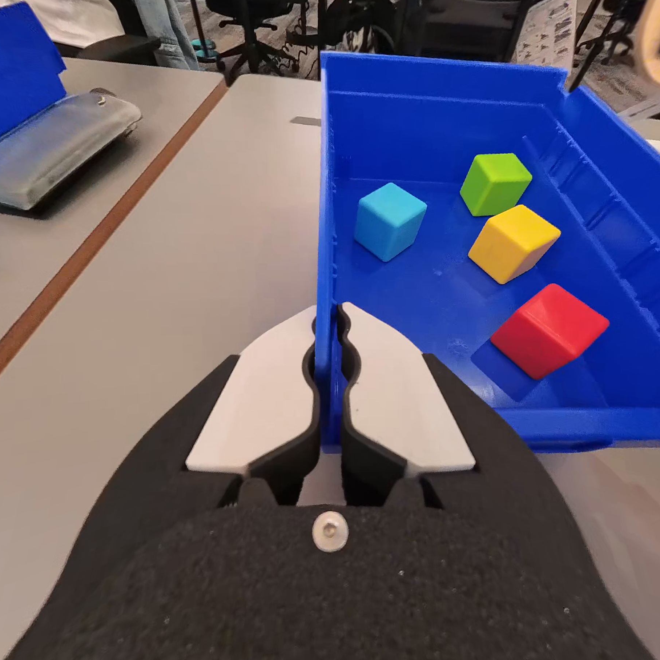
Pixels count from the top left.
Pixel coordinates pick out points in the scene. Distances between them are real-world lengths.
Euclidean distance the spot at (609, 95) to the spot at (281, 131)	3.825 m.
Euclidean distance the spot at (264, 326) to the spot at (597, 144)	0.282 m.
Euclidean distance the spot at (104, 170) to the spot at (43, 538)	0.379 m.
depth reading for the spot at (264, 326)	0.236 m.
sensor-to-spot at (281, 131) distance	0.422 m.
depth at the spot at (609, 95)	2.565 m.
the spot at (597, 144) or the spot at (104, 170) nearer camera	The spot at (597, 144).
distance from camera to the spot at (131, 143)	0.392 m.
